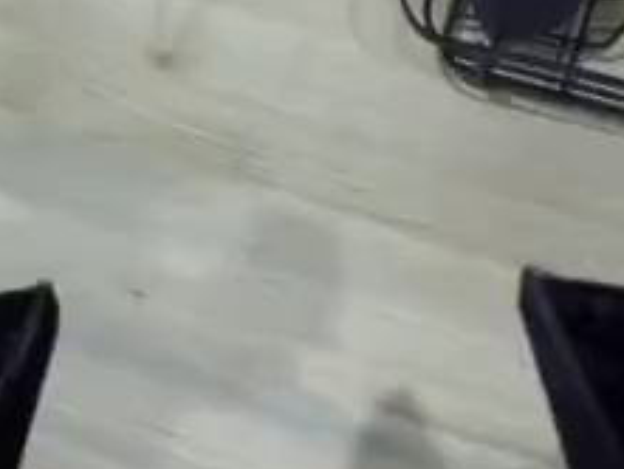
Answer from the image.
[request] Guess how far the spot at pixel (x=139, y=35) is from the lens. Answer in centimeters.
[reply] It's 57.8 cm away.
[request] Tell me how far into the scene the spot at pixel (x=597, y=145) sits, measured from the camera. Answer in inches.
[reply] The depth is 21.0 in.
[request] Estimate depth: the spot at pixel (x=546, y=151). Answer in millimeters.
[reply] Looks like 536 mm.
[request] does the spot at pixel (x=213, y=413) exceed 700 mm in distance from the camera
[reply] No
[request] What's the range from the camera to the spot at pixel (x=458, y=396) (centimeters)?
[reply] Its depth is about 52.2 cm.
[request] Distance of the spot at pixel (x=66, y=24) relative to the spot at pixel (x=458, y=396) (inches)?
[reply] It comes to 11.9 in.
